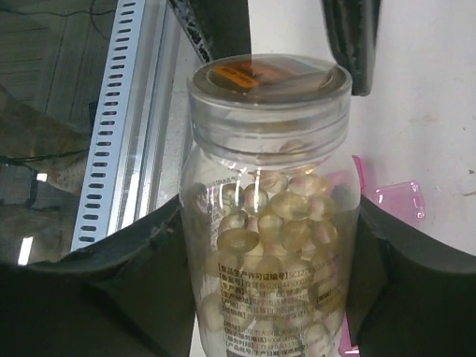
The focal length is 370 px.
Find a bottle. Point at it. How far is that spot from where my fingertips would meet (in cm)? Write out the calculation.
Where the fingertips would meet: pixel (271, 188), depth: about 14.9 cm
Bottle: pixel (270, 182), depth: about 8.2 cm
Forward = object depth - fingertip depth = 8.2 - 14.9 = -6.7 cm
Right of the fingertips: about 0.0 cm
Down from the fingertips: about -0.9 cm
Total distance = sqrt(forward^2 + right^2 + down^2) = sqrt((-6.7)^2 + 0.0^2 + (-0.9)^2) = 6.8 cm
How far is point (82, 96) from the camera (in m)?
1.343
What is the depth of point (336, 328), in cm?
11.0
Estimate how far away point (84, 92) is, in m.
1.347
